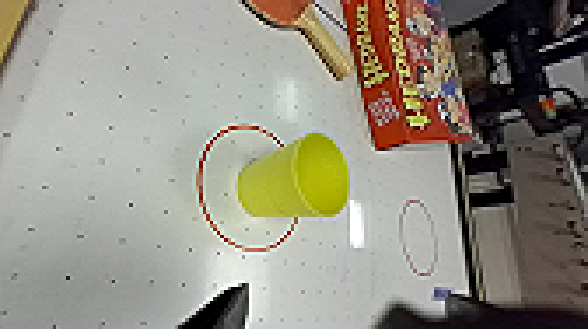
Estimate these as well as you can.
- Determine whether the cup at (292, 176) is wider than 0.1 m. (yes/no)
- No.
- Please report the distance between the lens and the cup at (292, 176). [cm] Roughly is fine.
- Approx. 24 cm.
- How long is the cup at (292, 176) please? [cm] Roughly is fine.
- Approx. 10 cm.
